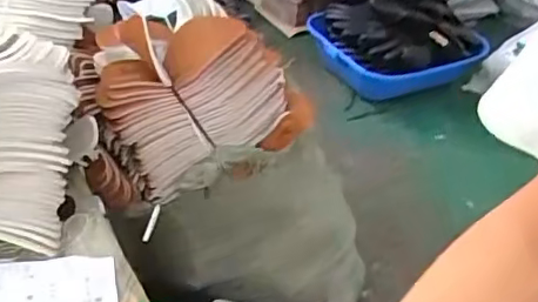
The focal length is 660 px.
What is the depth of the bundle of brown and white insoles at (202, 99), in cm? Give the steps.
Endpoints: (109, 130), (277, 53)
True size ≈ 28.5 cm
Size in pixels = √((277 − 109)² + (130 − 53)²) = 185 px
Depth = focal length × true size ÷ size in pixels = 660 × 28.5 ÷ 185 = 101.7 cm
